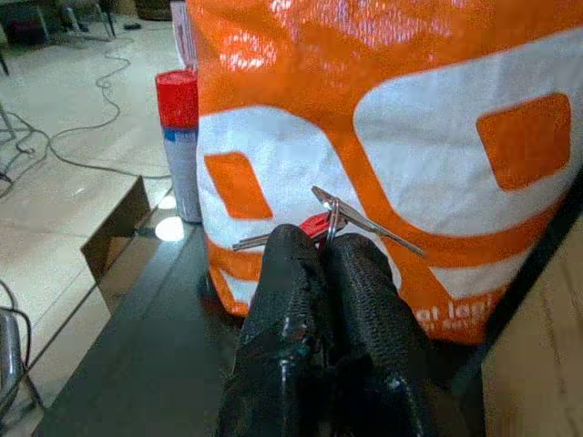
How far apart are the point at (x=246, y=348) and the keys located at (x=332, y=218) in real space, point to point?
approx. 0.049 m
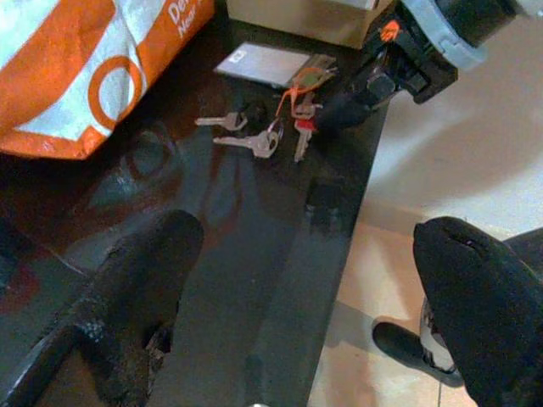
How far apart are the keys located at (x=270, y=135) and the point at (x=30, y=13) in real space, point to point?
approx. 0.164 m
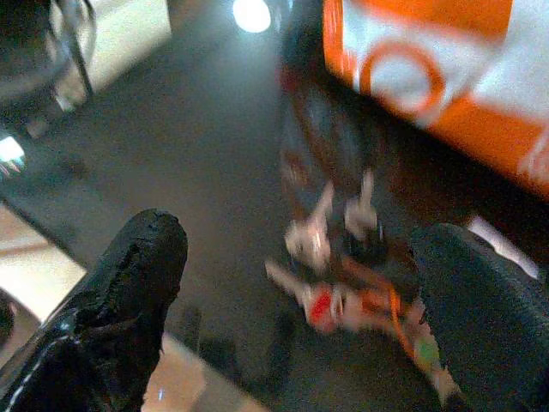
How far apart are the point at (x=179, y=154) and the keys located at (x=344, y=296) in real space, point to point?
approx. 0.129 m
